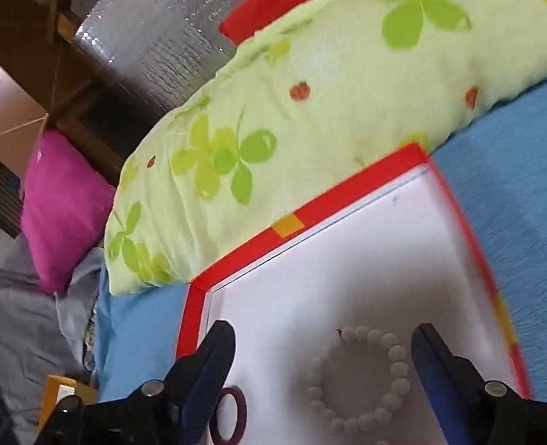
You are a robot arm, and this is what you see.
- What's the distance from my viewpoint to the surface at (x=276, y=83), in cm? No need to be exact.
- That's 28 cm.
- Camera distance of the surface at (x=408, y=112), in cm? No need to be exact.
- 21 cm or so.
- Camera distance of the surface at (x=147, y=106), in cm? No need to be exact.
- Roughly 92 cm.
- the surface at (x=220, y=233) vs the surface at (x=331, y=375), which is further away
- Looks like the surface at (x=220, y=233).
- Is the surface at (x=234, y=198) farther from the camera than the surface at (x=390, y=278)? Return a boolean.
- true
